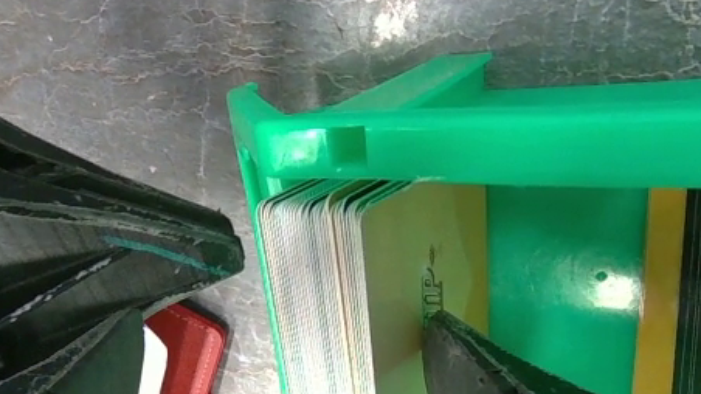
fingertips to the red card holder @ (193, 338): 10.6 cm
